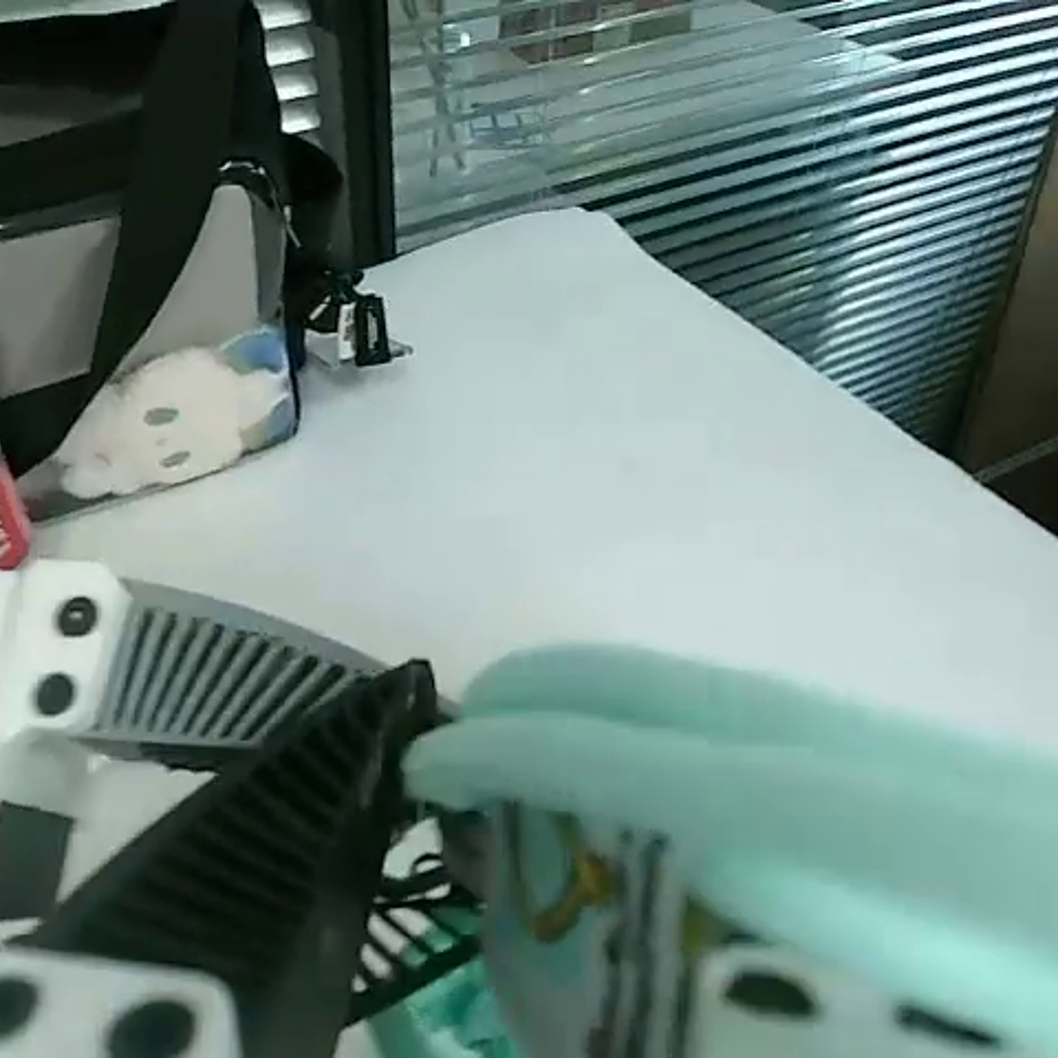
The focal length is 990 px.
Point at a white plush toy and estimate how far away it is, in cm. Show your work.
Pixel: (177, 430)
Opposite edges: (53, 458), (288, 380)
Size in the image = sqrt((288 - 53)^2 + (458 - 380)^2) = 248 px
Actual size: about 12.5 cm
Distance from the camera = focal length * actual size / size in the image = 990 * 12.5 / 248 = 49.9 cm
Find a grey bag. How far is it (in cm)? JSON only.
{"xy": [67, 199], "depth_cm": 42.6}
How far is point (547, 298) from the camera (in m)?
0.682
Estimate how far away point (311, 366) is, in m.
0.630
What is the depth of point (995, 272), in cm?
109.9
